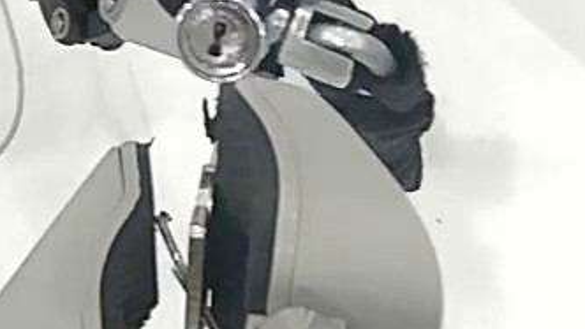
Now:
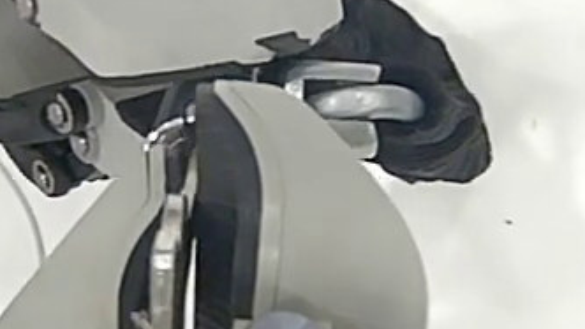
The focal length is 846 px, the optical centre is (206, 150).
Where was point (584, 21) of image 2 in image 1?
[543, 64]
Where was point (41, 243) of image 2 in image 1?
[10, 147]
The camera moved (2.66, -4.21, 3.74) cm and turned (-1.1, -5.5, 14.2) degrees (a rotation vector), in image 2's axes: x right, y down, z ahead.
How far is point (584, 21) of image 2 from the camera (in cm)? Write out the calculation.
Same point in image 1: (543, 64)
Lens distortion: too large to triangulate
Depth: about 38.8 cm
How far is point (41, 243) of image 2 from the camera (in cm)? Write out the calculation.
Same point in image 1: (10, 147)
Lens distortion: small
With the camera's turn undone = (10, 147) rotated by (1.1, 5.5, -14.2) degrees = (96, 169)
Disparity in y = 169 - 243 = -74 px
Pixels from centre = 169 - 150 = 19 px
Depth = (focal length * move down - pixels from centre * move ahead) / disparity = (846 * (-4.21) - 19 * 3.74) / (-74) = (-3561.66 - 71.06) / (-74) = -3632.72 / (-74) = 49.1 cm
